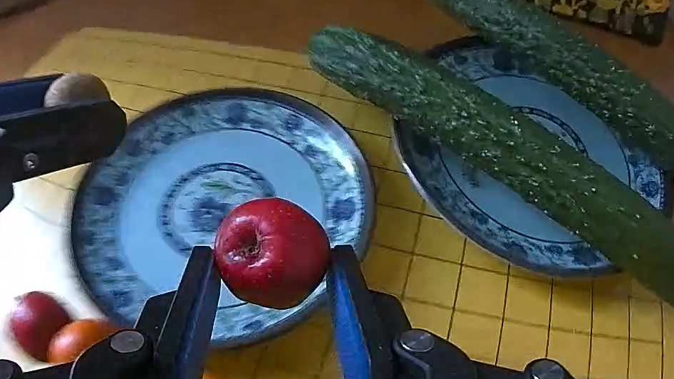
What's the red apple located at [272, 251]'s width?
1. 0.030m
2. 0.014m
1
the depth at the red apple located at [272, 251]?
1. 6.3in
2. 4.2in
2
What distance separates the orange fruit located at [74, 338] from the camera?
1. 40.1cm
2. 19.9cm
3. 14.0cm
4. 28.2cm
3
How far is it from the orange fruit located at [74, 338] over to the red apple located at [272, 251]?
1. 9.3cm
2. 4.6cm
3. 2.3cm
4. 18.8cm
1
